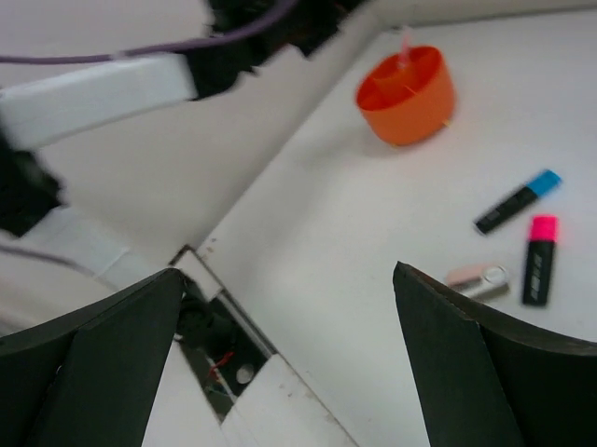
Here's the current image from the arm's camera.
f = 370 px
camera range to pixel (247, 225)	76.4 cm
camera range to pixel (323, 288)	55.4 cm
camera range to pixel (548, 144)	47.2 cm
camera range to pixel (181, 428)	55.7 cm
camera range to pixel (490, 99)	57.3 cm
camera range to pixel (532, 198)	43.1 cm
